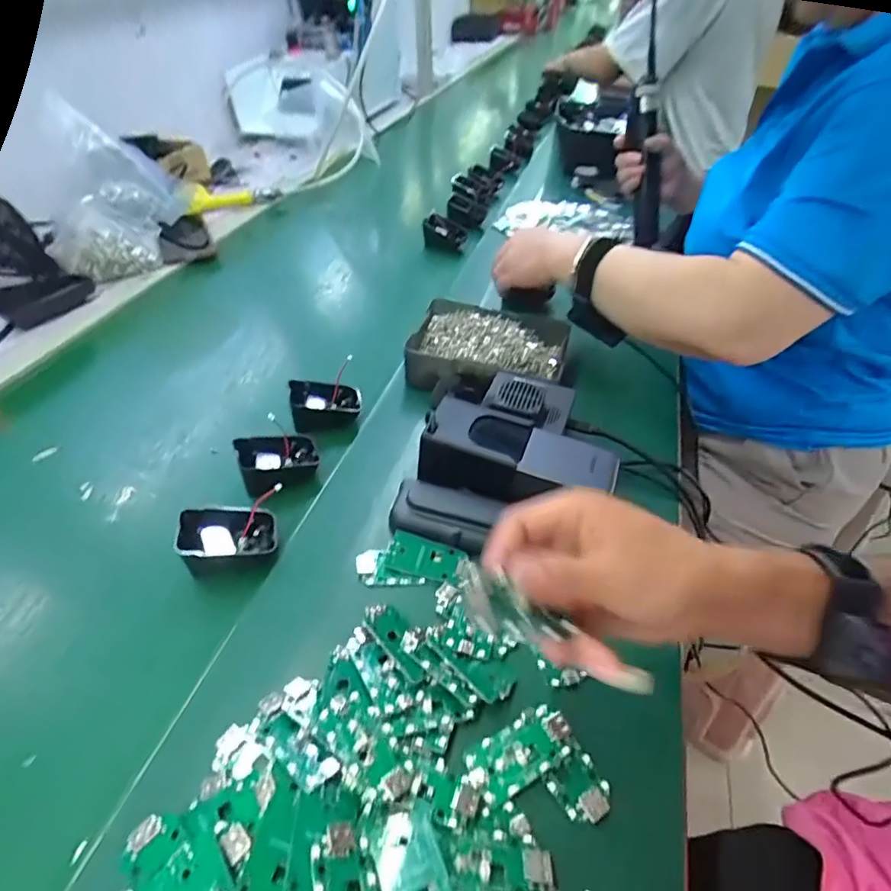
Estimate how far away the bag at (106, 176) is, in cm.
71.6
